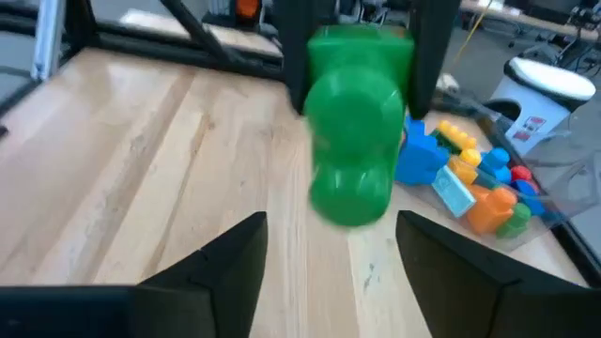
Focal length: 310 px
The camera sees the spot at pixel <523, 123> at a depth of 1.734 meters.
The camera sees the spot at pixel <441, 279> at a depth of 0.076 meters.
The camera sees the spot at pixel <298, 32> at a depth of 0.089 meters.
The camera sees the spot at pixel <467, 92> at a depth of 0.610 meters.
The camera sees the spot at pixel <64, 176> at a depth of 0.318 meters.
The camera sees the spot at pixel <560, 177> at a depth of 0.401 meters.
